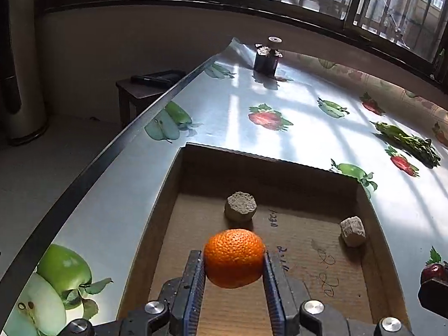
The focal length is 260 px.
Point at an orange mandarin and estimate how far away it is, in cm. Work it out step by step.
Location: (234, 258)
Endpoints: (204, 263), (265, 252)
Span in pixels = sqrt((265 - 204)^2 + (263 - 252)^2) = 62 px
Physical span: about 2.9 cm
Depth = focal length * physical span / span in pixels = 260 * 2.9 / 62 = 12.2 cm
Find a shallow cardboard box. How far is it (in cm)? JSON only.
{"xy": [320, 273], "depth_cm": 21.5}
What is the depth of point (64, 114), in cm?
157.6
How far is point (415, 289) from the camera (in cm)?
21.5
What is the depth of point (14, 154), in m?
1.252
